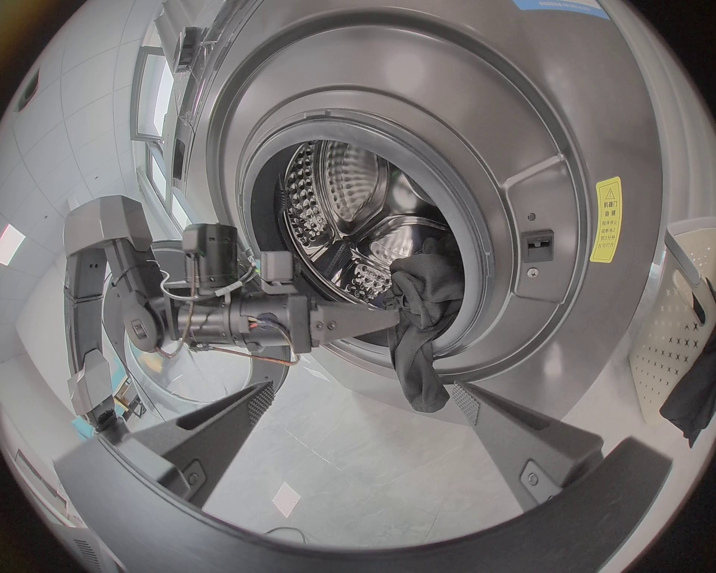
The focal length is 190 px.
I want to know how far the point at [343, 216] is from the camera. 21.1 inches
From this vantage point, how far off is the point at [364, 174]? 16.5 inches
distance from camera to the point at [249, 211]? 8.8 inches
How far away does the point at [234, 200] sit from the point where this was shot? 9.3 inches
